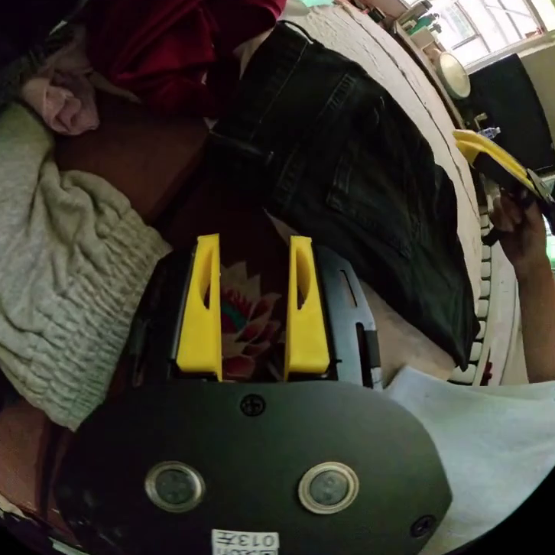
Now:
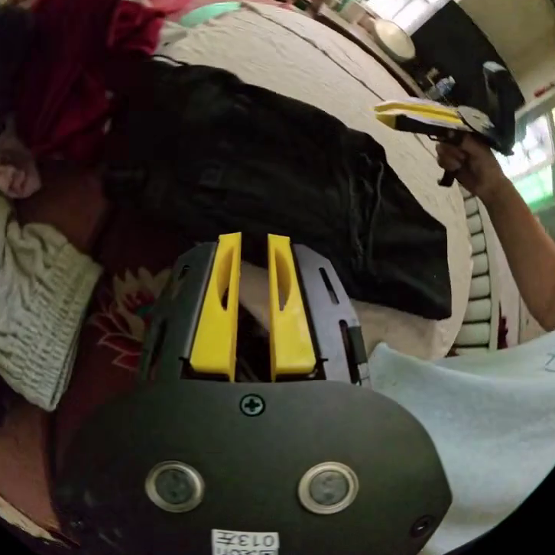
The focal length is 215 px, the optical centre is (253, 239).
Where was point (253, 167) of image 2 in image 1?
[374, 181]
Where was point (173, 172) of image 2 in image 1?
[302, 160]
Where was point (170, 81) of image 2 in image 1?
[308, 57]
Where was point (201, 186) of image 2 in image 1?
[330, 186]
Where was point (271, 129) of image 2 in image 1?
[390, 145]
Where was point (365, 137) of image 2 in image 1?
[441, 174]
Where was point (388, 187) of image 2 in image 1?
[448, 226]
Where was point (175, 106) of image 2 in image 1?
[312, 85]
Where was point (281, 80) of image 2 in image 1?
hidden
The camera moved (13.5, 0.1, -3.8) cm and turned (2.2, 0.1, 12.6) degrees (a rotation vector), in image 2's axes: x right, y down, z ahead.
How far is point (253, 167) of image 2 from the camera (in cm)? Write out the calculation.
In image 1: (374, 181)
Lens distortion: too large to triangulate
Estimated depth: about 28.6 cm
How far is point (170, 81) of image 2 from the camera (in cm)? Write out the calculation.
In image 1: (308, 57)
Lens distortion: too large to triangulate
Estimated depth: about 24.5 cm
